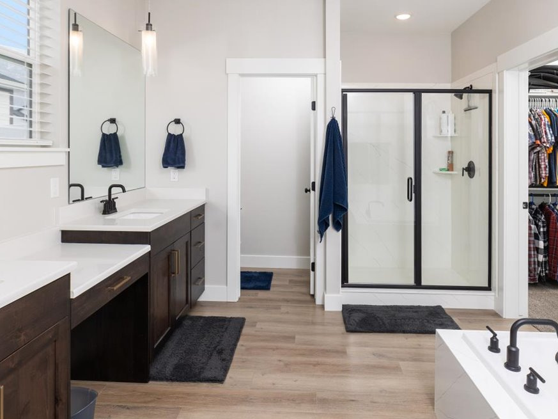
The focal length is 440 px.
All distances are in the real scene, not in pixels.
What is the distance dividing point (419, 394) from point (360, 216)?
5.87 ft

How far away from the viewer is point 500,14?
11.1 ft

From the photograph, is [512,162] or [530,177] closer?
[512,162]

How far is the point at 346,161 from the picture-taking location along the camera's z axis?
3.79 meters

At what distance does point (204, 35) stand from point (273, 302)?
2.41 m

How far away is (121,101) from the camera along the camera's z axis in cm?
334

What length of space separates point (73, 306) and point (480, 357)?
66.4 inches

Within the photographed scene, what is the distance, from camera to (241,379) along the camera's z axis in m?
2.59

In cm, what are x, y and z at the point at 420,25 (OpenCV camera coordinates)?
(142, -184, 427)

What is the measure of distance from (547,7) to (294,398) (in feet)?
9.36

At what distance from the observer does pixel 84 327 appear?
2568 mm

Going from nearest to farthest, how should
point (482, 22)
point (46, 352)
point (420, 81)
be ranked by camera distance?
point (46, 352) < point (482, 22) < point (420, 81)

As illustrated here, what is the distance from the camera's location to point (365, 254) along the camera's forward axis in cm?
391

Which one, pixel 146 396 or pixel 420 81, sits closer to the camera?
pixel 146 396

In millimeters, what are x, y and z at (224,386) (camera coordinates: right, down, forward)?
(-297, 981, 2505)

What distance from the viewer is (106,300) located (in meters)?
2.03

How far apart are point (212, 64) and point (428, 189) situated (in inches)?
85.8

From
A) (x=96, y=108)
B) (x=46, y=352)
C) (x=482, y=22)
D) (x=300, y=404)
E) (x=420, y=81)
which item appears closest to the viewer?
(x=46, y=352)

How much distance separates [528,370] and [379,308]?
6.18 feet

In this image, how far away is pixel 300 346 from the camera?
3.02 metres

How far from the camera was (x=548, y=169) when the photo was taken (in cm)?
416

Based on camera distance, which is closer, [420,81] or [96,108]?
[96,108]

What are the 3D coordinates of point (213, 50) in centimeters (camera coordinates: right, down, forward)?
(-56, -138, 380)
